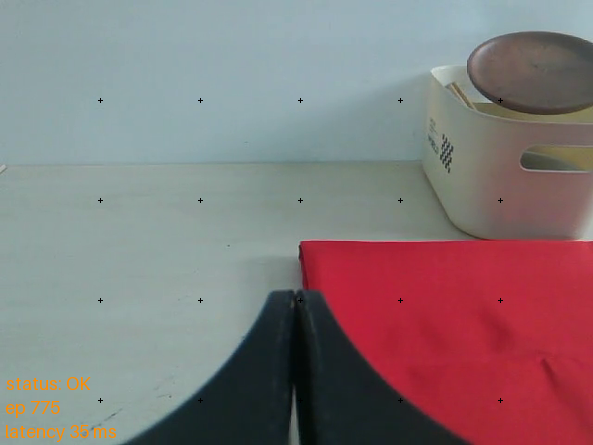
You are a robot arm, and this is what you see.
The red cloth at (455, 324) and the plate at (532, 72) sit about 0.274 metres from each other.
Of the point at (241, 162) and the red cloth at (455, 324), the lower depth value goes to the red cloth at (455, 324).
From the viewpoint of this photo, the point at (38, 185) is 0.617 metres away.
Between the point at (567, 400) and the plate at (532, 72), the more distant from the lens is the plate at (532, 72).
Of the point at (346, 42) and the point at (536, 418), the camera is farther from the point at (346, 42).
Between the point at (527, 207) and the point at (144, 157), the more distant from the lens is the point at (144, 157).
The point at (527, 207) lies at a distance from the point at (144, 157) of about 0.505 metres.
